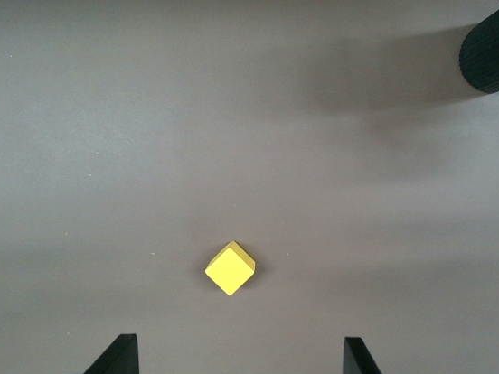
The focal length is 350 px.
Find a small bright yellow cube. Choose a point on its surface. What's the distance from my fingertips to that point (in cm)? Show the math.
Where the fingertips would meet: at (244, 345), depth ≈ 16.4 cm
Small bright yellow cube: at (231, 266), depth ≈ 46.3 cm
Forward = object depth - fingertip depth = 46.3 - 16.4 = 29.9 cm
Right of the fingertips ≈ -3.6 cm
Down from the fingertips ≈ 0.5 cm
Total distance = √(forward² + right² + down²) = √(29.9² + (-3.6)² + 0.5²) = 30.1 cm
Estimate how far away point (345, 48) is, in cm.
47.7
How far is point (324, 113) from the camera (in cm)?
48.9
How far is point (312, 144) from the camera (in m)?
0.50
